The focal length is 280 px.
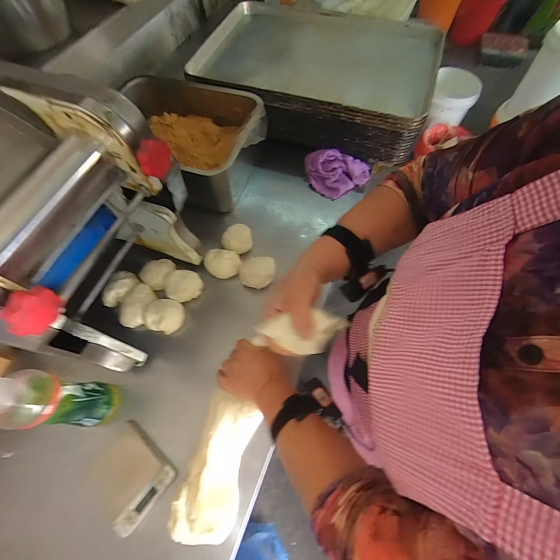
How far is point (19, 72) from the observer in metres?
0.32

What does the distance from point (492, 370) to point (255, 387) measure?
32.2 cm

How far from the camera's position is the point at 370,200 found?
1.270 ft

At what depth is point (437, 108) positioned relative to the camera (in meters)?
1.63

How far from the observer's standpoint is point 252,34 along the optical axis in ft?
2.78

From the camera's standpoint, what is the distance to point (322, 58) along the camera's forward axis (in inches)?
33.71

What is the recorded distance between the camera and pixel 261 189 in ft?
2.35

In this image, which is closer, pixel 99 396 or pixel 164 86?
pixel 99 396

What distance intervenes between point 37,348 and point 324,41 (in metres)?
1.01

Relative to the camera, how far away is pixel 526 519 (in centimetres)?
15.2

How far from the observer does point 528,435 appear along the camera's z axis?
0.17m

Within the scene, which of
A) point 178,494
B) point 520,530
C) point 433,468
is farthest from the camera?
point 178,494

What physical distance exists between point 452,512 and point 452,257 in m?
0.19

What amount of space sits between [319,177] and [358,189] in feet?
0.35

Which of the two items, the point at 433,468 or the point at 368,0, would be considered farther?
the point at 368,0

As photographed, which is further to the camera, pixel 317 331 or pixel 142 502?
pixel 142 502

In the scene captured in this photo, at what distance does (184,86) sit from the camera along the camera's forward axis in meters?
0.68

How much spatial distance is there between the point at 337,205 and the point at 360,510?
0.60 m

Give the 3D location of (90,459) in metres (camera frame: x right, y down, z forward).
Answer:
(-0.320, 0.304, 0.482)

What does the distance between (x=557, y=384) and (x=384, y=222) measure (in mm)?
247

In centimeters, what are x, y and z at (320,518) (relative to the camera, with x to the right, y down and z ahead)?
(4.0, 23.3, 27.7)

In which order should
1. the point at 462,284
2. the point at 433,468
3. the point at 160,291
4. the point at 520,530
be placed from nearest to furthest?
the point at 520,530 → the point at 433,468 → the point at 462,284 → the point at 160,291

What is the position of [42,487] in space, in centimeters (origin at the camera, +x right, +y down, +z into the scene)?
(-39.1, 34.3, 46.8)
